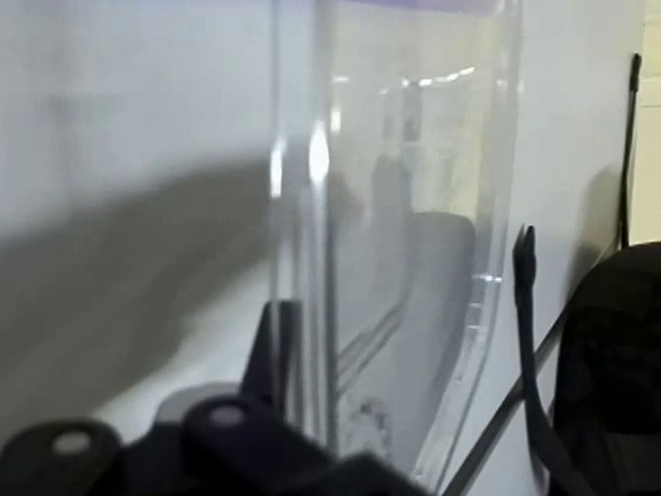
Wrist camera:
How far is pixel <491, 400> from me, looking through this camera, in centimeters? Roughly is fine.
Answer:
43 centimeters.
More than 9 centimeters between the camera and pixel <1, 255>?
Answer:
Yes.
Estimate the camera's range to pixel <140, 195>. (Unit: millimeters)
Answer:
161 millimeters.
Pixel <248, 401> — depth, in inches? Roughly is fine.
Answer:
5 inches.
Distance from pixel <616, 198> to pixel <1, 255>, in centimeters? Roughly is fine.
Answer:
77 centimeters.
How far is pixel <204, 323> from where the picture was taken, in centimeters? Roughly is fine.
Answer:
19 centimeters.
